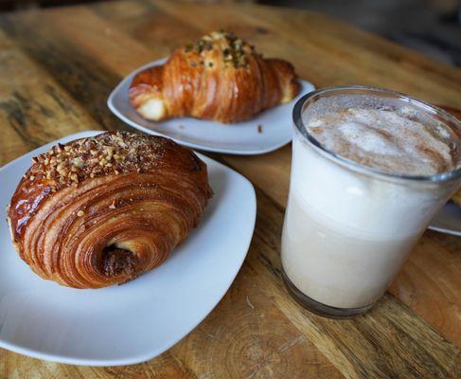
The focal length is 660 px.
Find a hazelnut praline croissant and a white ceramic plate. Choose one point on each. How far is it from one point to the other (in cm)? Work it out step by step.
Hazelnut praline croissant: at (106, 207), depth ~ 36.6 cm
White ceramic plate: at (213, 129), depth ~ 54.9 cm
Gap in the image plane ~ 8.1 cm
Depth gap = 54.9 - 36.6 = 18.3 cm
Straight-line distance = sqrt(gap in the image plane**2 + depth gap**2) = sqrt(8.1**2 + 18.3**2) = 20.0 cm
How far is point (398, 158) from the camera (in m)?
0.323
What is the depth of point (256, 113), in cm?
56.5
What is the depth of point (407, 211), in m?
0.321
